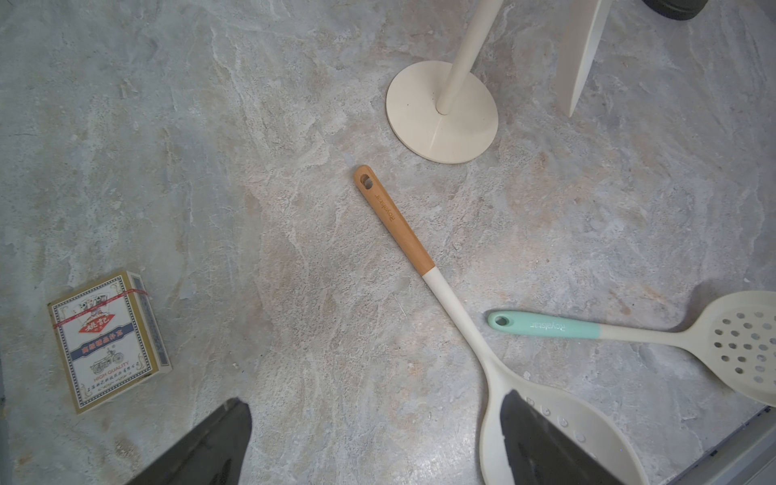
Determine how far the end effector tips are from the wood-handled cream slotted spoon near column 580, row 421. Report lengths in mm. A rough figure will do. Answer: 263 millimetres
How far is it, along the gripper's heading, from the fingertips to the wooden handle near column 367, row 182? Report lengths in mm. A rough figure will do. Answer: 219 millimetres
left/right distance from the fingertips to the wooden handle
Report lengths in mm. A rough figure will do. Answer: left: 10 millimetres
Looking through the wrist camera, do I go up or down to face the wooden handle head-on? Answer: up
